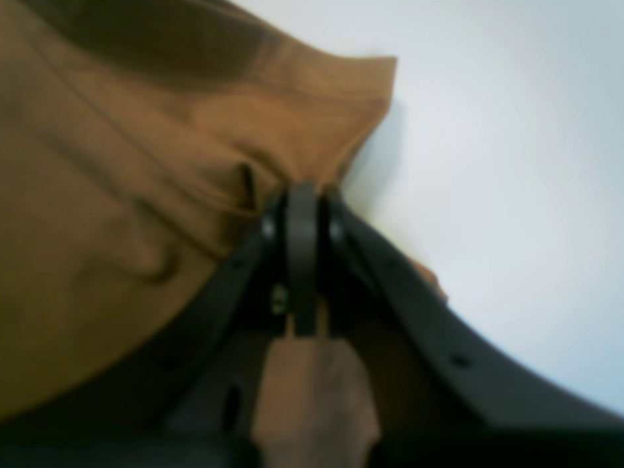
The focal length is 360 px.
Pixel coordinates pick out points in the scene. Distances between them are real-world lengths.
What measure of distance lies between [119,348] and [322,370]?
72 mm

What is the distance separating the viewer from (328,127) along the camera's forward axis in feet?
0.439

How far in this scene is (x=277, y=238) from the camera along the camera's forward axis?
0.096 metres

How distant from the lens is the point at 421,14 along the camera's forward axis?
0.149 meters

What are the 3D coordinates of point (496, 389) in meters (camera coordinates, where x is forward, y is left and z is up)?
(0.051, -0.026, -0.022)

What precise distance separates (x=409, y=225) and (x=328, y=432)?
0.283ft

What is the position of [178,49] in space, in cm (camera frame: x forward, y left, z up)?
(12.7, 4.7, 6.5)

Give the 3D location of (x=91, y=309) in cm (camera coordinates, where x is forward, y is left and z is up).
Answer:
(12.6, 7.7, -2.6)

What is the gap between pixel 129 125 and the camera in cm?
12.6

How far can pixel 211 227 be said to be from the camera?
12.8 cm

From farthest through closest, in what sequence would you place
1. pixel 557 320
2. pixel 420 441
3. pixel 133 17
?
pixel 557 320 > pixel 133 17 > pixel 420 441

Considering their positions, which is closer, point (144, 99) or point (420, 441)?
point (420, 441)

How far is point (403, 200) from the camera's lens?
0.497 ft

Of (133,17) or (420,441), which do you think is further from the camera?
(133,17)

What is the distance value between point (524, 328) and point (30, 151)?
209 millimetres

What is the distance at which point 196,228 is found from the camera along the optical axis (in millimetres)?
128

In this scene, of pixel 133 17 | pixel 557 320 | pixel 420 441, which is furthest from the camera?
pixel 557 320

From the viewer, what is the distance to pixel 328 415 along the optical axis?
133mm

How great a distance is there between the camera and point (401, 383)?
0.068 metres

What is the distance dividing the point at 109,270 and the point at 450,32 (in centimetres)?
16.3

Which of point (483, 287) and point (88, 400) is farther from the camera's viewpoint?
point (483, 287)

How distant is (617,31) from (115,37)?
21.7 cm

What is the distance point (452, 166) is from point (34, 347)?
6.75 inches
